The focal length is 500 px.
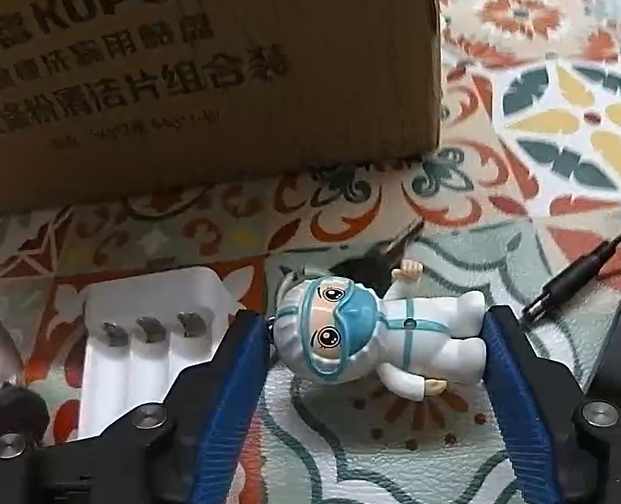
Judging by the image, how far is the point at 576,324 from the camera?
13.1 cm

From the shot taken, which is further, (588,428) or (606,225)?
(606,225)

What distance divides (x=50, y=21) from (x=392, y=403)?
0.501ft

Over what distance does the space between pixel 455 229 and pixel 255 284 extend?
0.069 m

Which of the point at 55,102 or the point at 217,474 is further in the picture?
the point at 55,102

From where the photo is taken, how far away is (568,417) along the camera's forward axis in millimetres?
74

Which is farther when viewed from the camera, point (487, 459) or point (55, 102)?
point (55, 102)

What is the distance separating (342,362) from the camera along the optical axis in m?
0.106

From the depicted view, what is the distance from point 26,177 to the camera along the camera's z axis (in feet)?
0.615

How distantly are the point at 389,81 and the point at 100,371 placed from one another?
12.9 cm

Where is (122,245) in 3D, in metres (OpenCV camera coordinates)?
(-0.074, -0.001, 0.186)

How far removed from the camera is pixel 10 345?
13.4cm

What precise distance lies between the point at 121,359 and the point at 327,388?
64mm

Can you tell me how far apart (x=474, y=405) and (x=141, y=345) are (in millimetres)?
98

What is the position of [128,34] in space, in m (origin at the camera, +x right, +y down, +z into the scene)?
(-0.058, -0.064, 0.135)

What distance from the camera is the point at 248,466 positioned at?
0.128 metres

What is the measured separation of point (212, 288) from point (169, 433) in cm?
7.4

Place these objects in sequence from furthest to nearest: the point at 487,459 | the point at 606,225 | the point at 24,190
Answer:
the point at 24,190 > the point at 606,225 > the point at 487,459

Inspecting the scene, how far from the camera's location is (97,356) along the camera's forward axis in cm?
14.6

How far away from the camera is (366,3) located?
0.128 m

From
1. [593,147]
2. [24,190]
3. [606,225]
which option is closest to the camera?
[606,225]

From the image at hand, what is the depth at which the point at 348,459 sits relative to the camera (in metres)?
0.123

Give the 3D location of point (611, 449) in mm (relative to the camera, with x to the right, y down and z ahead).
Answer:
(45, 33, 63)
